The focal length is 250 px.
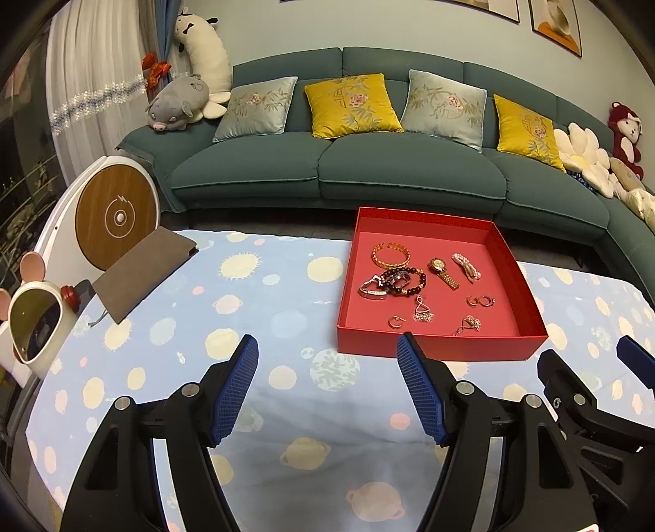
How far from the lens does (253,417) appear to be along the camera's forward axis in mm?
213

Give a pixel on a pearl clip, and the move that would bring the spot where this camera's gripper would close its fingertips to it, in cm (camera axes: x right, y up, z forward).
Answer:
(466, 266), offset (20.5, 4.7, 21.0)

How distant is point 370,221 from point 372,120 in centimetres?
84.6

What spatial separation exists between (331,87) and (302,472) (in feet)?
4.537

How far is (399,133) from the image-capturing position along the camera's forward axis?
3.293 ft

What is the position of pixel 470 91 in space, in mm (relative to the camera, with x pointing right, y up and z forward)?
(701, 909, 864)

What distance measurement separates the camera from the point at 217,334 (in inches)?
11.34

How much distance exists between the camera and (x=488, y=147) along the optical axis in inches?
39.26

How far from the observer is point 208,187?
0.930 metres

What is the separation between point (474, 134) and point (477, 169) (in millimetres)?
350

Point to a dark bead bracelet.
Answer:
(405, 281)

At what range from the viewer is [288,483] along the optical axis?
0.164m

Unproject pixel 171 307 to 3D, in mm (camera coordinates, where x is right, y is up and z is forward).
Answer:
(-232, -49, 321)

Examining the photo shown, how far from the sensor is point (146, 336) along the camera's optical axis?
0.926 ft

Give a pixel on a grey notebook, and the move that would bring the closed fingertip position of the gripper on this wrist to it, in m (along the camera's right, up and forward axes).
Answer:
(143, 272), offset (-0.323, 0.039, 0.227)

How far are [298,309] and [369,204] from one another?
686 mm

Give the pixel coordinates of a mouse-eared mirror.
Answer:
(35, 327)

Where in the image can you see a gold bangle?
[391,253]

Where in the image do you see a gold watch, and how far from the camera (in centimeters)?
(443, 272), 34.4 centimeters

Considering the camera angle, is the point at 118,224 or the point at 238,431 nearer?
the point at 238,431

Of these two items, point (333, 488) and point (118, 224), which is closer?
point (333, 488)

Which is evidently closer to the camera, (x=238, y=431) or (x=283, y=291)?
(x=238, y=431)

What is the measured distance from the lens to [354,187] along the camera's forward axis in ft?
2.763
